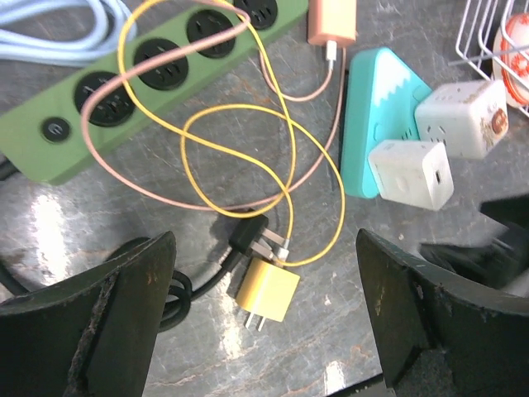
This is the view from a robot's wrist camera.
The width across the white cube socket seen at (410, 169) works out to 6 cm.
